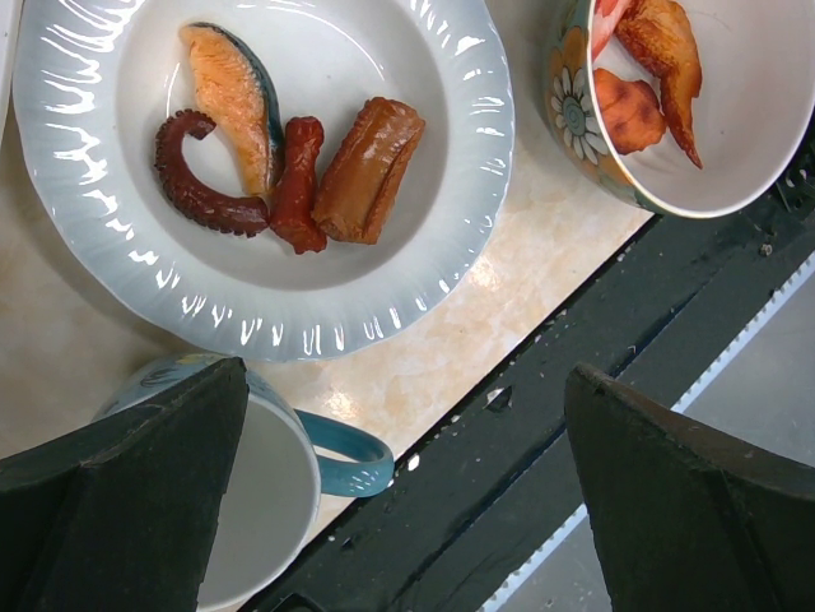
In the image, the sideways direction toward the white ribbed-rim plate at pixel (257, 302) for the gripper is left.
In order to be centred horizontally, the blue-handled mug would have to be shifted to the right.
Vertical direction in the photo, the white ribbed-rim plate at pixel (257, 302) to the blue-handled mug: down.
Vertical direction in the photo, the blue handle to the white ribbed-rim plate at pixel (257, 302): up.
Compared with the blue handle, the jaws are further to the right in the image.
